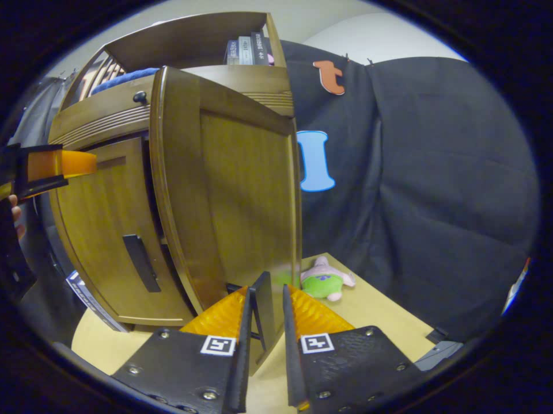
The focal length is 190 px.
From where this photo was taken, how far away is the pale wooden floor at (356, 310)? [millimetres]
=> About 488 millimetres.
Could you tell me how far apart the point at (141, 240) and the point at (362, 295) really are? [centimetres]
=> About 70.4 centimetres, straight-line.
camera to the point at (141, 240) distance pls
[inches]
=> I'd estimate 10.2 inches.
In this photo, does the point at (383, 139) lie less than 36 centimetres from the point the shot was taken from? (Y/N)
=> N
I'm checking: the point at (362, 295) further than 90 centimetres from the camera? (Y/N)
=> N
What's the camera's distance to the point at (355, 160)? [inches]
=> About 34.9 inches.
